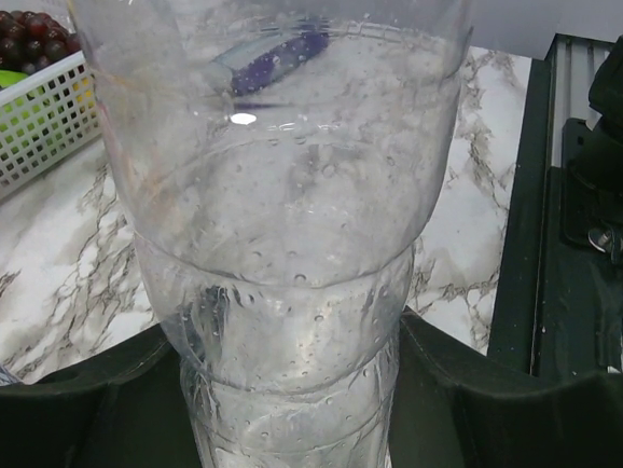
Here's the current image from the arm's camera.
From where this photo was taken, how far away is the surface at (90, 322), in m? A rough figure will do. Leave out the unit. 0.32
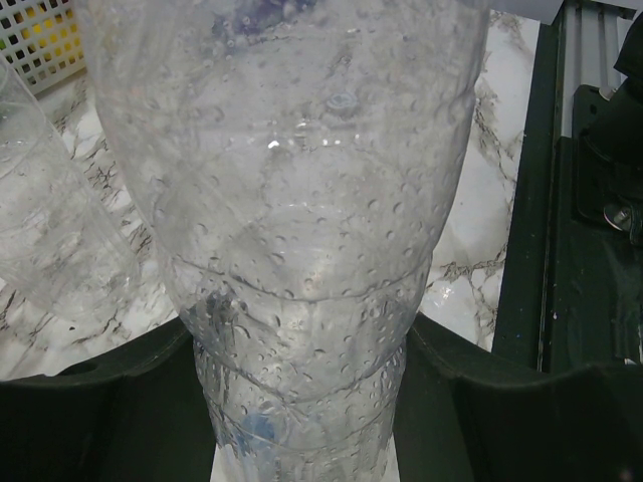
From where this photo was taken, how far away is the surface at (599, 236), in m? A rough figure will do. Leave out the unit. 0.32
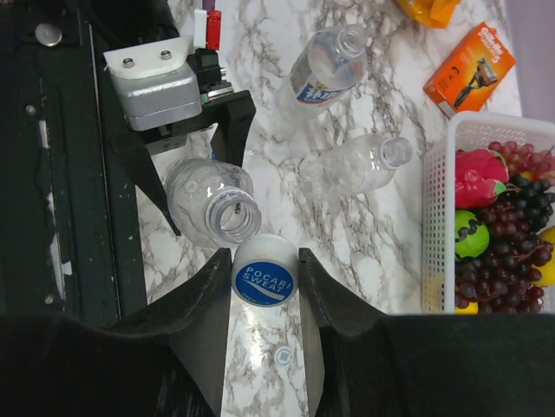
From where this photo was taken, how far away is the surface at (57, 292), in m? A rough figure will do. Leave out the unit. 0.42
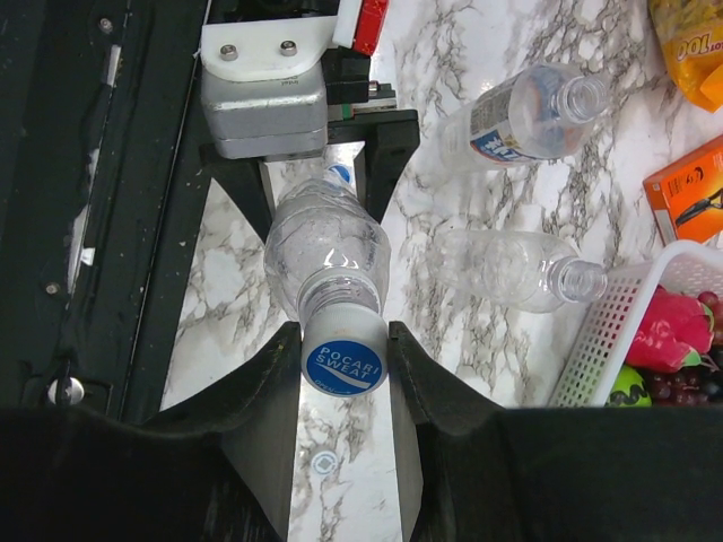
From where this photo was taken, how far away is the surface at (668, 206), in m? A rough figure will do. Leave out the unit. 0.52
